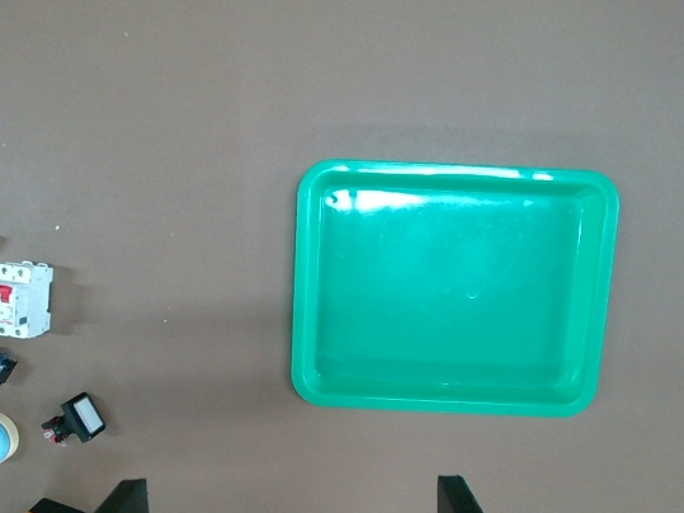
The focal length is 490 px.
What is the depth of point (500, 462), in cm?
56.8
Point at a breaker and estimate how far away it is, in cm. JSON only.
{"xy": [13, 299], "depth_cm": 49.2}
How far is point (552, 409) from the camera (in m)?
0.532
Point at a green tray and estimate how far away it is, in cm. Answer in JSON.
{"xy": [453, 282], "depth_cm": 54.1}
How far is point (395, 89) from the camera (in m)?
0.515
